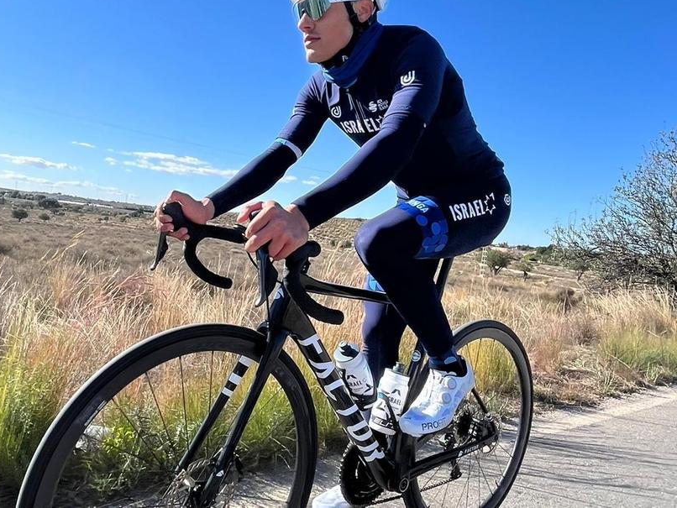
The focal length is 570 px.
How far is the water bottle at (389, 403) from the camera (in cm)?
222.3
